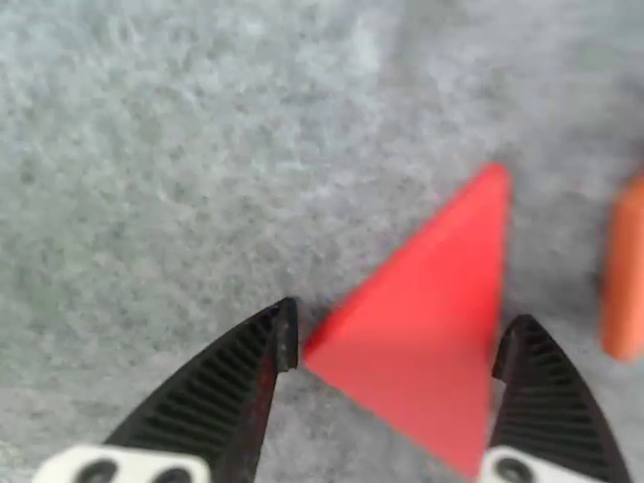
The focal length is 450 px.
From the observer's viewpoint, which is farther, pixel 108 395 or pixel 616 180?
pixel 108 395

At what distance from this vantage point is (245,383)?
9.4 cm

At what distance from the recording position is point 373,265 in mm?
118

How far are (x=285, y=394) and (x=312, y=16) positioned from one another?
103 mm

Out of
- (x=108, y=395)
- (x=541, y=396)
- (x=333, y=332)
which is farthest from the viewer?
(x=108, y=395)

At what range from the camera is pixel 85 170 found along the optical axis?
0.106 m

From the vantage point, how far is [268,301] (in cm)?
12.3

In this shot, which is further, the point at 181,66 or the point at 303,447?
the point at 303,447

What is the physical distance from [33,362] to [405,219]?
0.114 meters

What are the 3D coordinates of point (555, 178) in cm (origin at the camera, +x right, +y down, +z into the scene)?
(5.2, -1.5, 10.7)

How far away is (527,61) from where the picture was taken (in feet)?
0.313

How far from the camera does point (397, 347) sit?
117 millimetres

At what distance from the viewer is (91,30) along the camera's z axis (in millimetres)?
93

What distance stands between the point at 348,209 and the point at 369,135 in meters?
0.019

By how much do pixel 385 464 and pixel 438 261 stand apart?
0.083m

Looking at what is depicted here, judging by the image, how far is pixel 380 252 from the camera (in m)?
0.116

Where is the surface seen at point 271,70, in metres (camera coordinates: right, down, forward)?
(-0.013, -0.036, 0.096)

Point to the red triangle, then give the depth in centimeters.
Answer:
[433,351], 11.8 centimeters
